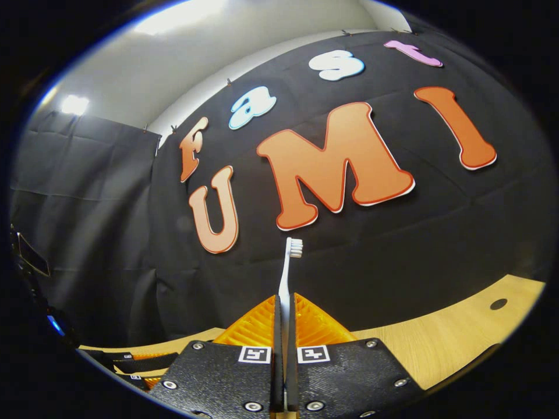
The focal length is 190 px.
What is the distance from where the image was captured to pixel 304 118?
475 millimetres

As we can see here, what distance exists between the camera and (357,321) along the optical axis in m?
0.361

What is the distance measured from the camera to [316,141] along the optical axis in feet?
1.474

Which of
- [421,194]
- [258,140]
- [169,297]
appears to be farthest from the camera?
[169,297]

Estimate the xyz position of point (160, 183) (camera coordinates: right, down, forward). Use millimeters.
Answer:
(-650, -168, 863)

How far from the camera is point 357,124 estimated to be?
390 mm

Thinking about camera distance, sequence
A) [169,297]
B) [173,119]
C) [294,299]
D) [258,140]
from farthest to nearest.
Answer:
[173,119] > [169,297] > [258,140] > [294,299]

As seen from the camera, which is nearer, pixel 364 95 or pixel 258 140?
pixel 364 95

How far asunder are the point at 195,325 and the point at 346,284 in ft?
2.374

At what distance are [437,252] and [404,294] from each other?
13.3 centimetres

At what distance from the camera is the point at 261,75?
61.2cm

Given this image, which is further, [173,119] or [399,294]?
[173,119]

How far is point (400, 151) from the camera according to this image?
0.338 meters

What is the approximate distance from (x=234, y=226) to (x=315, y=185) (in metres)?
0.302

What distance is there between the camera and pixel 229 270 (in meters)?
0.590

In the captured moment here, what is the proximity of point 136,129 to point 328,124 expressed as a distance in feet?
3.954

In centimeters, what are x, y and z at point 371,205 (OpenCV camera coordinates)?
(20.3, -1.0, 37.7)

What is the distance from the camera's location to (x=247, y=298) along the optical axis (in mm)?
538

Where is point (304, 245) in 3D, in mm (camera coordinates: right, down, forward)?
(62, 104, 460)

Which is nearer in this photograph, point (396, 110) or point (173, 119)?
point (396, 110)

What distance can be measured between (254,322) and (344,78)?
65.9 cm

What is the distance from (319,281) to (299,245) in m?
0.309

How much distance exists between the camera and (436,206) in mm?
296
